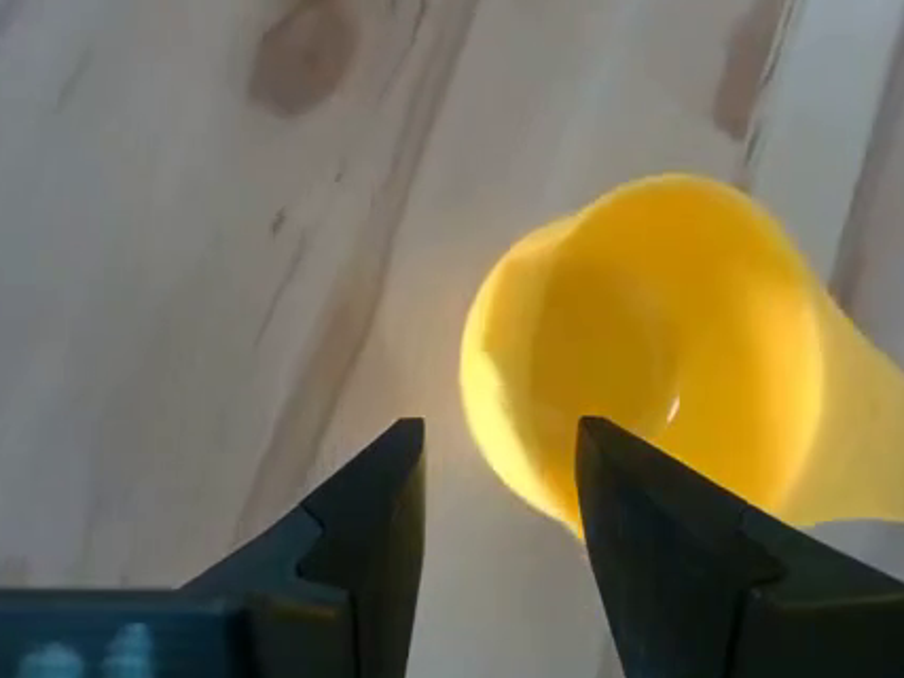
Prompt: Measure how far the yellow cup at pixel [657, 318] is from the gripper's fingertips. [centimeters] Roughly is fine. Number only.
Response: 6

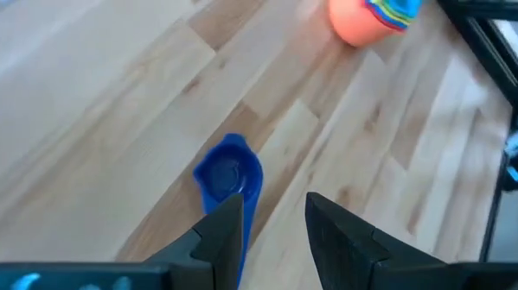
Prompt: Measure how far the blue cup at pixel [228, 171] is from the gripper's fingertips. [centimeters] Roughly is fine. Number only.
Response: 13

